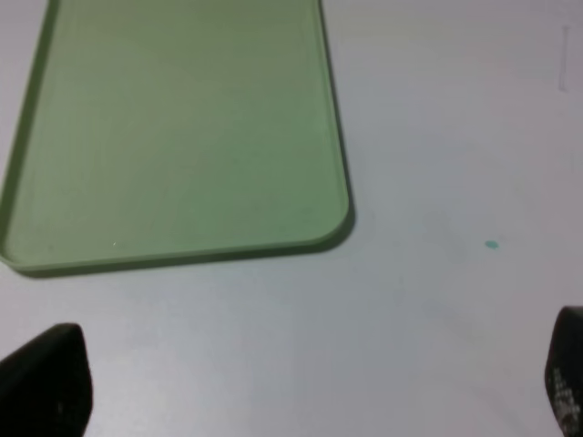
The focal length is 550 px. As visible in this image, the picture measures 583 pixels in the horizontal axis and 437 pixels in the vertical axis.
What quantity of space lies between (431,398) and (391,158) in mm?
188

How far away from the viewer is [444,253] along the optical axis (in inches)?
15.49

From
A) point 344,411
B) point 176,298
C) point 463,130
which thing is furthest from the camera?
point 463,130

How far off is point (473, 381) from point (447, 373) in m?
0.02

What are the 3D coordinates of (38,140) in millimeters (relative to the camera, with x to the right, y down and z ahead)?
(-212, -64, 470)

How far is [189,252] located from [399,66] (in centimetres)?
25.6

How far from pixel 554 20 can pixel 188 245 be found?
1.303 feet

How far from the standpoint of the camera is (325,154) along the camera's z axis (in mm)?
446

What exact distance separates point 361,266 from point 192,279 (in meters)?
0.12

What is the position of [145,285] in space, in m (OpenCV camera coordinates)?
(-0.102, 0.048, 0.392)

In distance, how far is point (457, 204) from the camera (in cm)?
41.5

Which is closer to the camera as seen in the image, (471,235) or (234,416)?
(234,416)

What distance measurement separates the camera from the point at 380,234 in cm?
40.5

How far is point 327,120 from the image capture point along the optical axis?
0.47m

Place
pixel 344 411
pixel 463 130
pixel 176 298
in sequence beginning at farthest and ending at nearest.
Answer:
pixel 463 130
pixel 176 298
pixel 344 411

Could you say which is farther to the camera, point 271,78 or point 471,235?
point 271,78

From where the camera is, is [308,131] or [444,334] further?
[308,131]

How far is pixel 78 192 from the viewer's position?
0.44m

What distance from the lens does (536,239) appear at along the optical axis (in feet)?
1.30

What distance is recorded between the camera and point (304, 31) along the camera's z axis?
52.9 cm

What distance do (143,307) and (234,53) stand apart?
0.26 m

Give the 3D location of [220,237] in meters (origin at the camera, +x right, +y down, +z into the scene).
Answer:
(-0.051, 0.015, 0.408)

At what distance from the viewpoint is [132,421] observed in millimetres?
341
